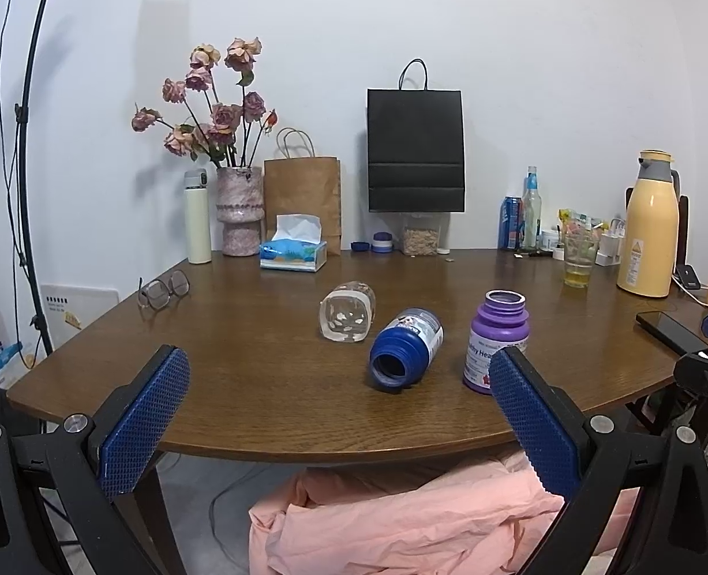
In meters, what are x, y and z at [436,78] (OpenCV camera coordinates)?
(0.255, -0.614, 0.907)

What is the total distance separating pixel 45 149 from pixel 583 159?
6.400 feet

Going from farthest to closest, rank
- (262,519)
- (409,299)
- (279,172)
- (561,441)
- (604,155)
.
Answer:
(604,155)
(279,172)
(409,299)
(262,519)
(561,441)

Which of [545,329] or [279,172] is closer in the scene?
[545,329]

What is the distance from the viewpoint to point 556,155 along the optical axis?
100.0 centimetres

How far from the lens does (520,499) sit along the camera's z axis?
0.245 meters

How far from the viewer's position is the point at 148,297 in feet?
1.716

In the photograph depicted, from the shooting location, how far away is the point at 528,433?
3.32 inches

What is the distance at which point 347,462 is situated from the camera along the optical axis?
0.905ft

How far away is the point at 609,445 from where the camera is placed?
2.30 inches

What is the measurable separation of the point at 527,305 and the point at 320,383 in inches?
16.47

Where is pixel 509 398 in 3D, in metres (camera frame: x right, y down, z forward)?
(0.047, 0.035, 0.098)

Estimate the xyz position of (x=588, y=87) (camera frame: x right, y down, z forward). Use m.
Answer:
(0.871, -0.685, 0.926)

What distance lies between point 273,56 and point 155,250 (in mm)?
708

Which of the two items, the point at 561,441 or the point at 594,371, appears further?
the point at 594,371

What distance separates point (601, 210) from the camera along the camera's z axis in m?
1.075

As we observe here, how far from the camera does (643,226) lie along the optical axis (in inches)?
22.37

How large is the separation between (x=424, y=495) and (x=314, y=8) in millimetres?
1160

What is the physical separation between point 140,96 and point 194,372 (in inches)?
38.23

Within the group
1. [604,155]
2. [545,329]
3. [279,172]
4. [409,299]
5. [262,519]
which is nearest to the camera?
[262,519]

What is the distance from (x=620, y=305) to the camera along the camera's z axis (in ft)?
1.831

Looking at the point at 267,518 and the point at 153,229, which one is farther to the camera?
the point at 153,229

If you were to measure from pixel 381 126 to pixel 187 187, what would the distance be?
0.518 m
